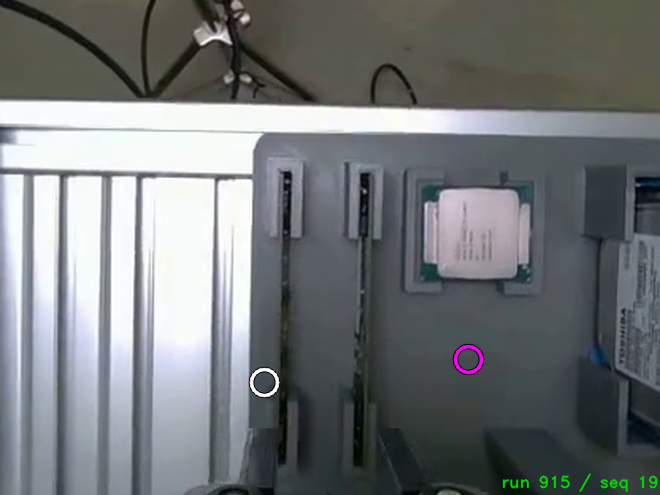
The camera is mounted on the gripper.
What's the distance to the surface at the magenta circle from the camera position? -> It's about 0.316m away.
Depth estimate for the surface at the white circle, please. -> Approximately 0.308m.
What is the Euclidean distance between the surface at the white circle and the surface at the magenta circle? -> About 0.101m apart.
